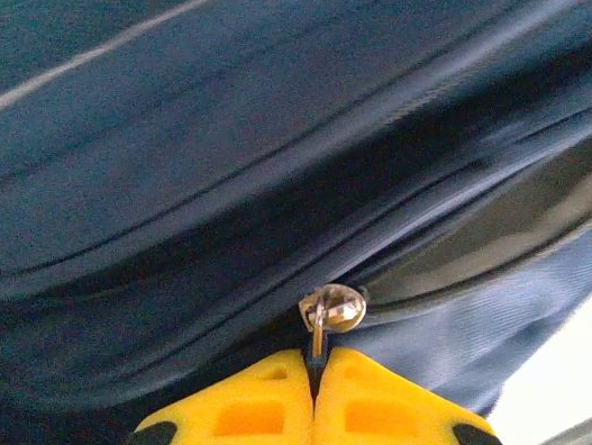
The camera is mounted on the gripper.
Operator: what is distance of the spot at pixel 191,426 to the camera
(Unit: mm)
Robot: 64
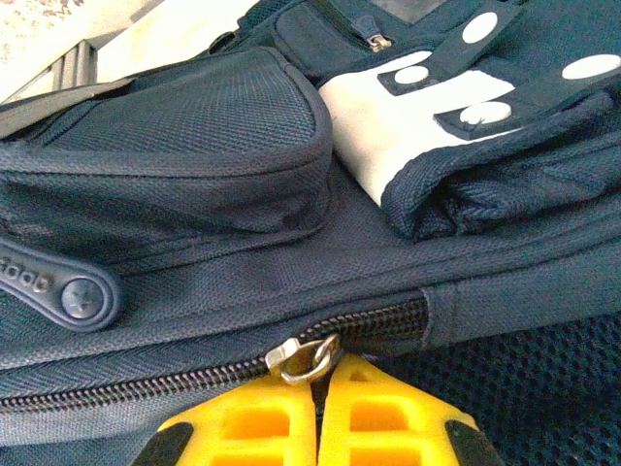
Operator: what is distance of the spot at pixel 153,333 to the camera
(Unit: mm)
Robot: 76
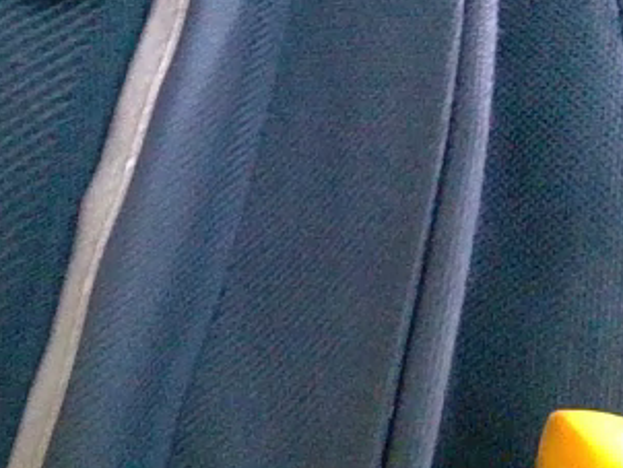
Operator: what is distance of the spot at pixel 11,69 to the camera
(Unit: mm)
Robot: 115
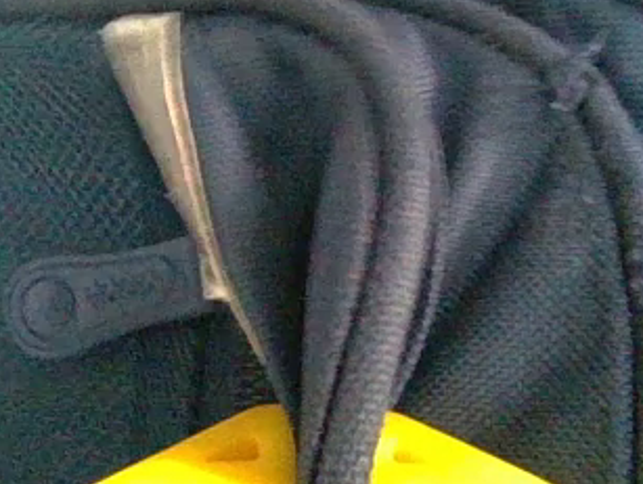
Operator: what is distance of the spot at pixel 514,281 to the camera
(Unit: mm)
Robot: 99
